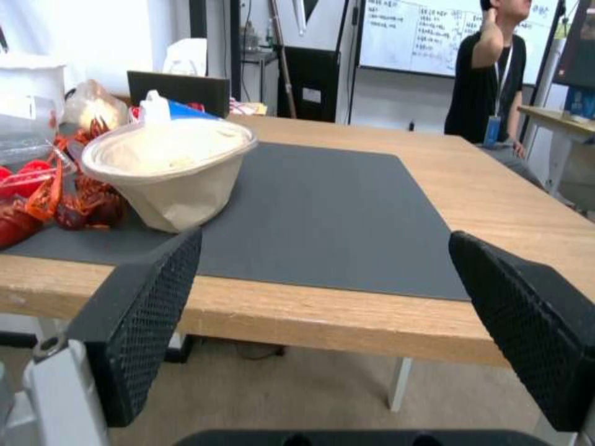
**Question:** How far is the surface at (515, 319) from where the picture was taken?
**Answer:** ~8.6 cm

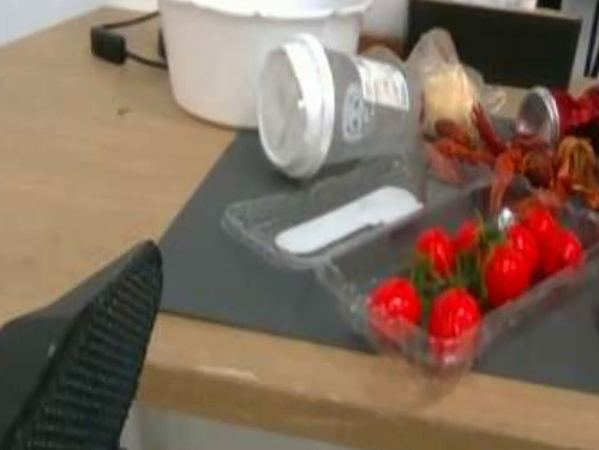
**Question:** How far is the surface at (298, 256) from where the picture was taken?
**Answer:** ~37.2 cm

